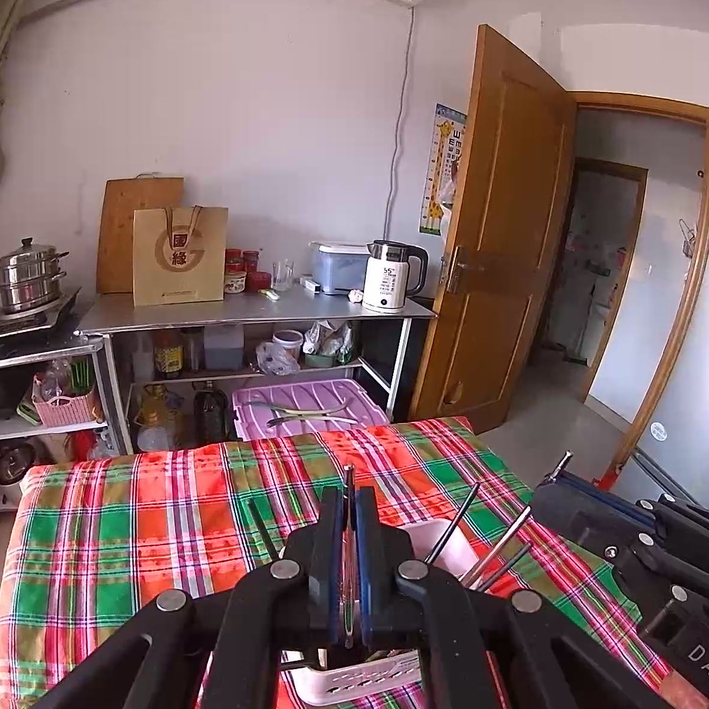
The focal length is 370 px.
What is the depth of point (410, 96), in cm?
119.4
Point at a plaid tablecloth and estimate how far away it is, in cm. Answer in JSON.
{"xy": [129, 534], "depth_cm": 36.5}
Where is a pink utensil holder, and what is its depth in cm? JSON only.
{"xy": [355, 686], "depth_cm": 24.3}
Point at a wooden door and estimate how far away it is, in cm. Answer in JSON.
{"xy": [504, 236], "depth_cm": 129.9}
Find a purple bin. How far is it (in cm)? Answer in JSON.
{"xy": [308, 406], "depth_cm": 138.0}
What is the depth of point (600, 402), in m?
2.43
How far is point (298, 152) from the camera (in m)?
1.20
